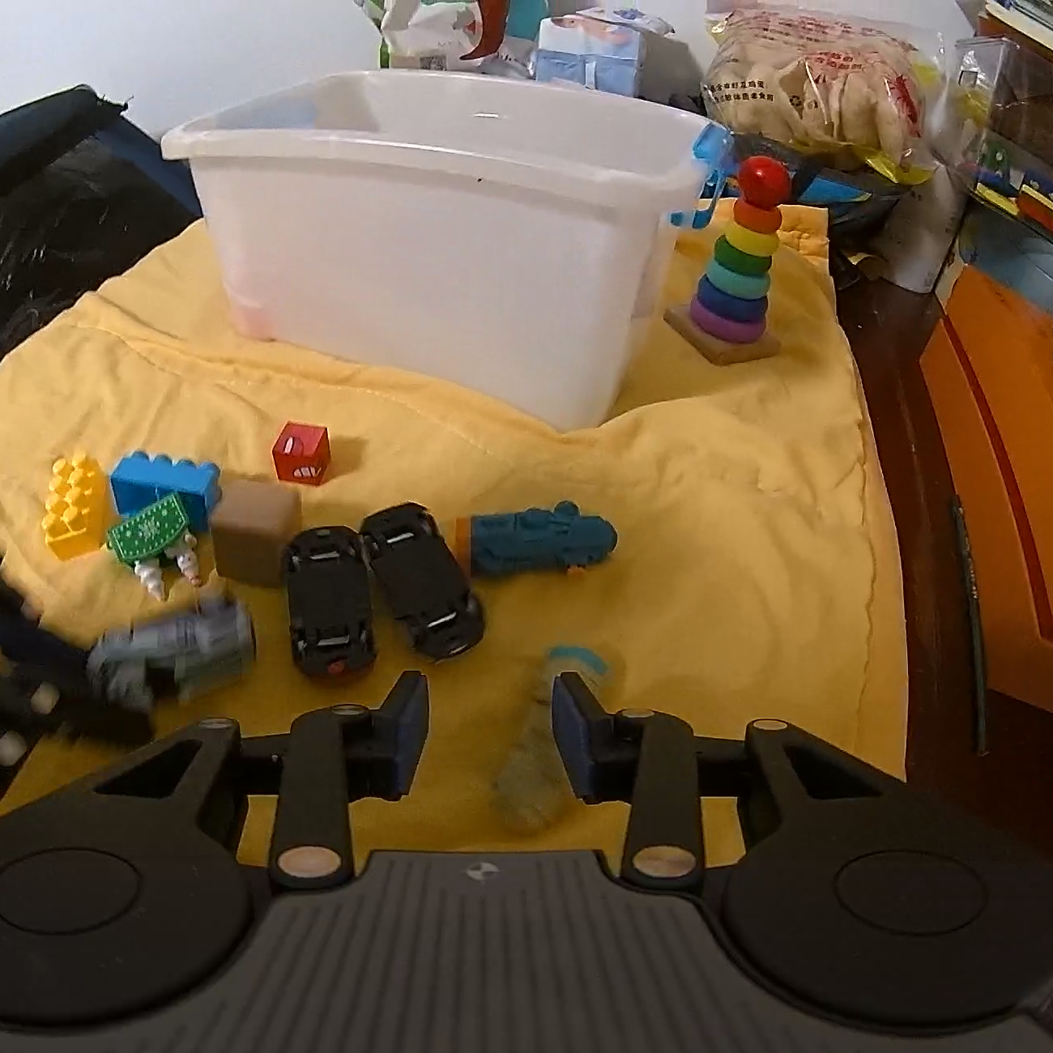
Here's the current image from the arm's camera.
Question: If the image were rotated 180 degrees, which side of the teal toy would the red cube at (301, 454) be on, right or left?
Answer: Right

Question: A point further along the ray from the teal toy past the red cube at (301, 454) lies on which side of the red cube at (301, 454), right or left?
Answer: Left

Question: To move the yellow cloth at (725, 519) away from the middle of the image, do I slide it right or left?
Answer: Right

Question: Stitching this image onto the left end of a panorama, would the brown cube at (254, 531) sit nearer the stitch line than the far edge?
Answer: No

